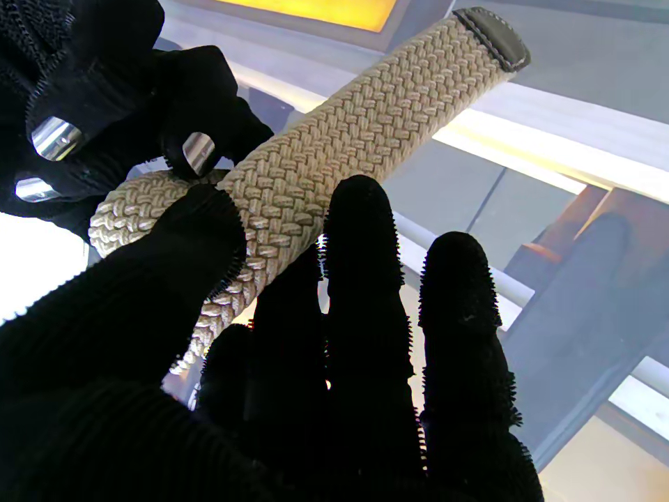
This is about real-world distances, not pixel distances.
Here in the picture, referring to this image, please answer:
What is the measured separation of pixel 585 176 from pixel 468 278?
0.295 meters

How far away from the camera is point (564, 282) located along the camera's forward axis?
344 mm

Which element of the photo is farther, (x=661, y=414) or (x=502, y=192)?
(x=502, y=192)

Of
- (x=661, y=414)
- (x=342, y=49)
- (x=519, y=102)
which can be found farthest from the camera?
(x=342, y=49)

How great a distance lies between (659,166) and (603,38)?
11.9 centimetres

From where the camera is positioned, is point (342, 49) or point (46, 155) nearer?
point (46, 155)

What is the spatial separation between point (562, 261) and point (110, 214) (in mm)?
352

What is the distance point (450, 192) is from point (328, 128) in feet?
0.994

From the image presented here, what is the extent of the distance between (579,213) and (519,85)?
13.3cm

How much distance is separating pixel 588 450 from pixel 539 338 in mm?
93

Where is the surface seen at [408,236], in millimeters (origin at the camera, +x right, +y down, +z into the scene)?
(80, -16, 438)

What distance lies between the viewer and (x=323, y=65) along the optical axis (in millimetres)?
529

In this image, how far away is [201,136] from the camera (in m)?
0.126

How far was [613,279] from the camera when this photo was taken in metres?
0.325

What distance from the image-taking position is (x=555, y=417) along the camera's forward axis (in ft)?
1.111

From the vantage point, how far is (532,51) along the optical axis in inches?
14.86

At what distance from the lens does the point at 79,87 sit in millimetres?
94

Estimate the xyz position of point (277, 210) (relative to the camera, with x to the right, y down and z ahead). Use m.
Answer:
(-0.019, -0.013, 0.120)

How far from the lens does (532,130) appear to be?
0.371 meters

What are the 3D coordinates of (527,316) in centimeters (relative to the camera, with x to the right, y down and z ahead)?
(17.1, 5.9, 35.9)

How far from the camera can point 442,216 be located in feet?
1.359

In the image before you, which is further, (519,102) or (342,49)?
(342,49)

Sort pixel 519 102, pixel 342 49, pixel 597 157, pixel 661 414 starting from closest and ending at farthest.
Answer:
pixel 661 414, pixel 597 157, pixel 519 102, pixel 342 49
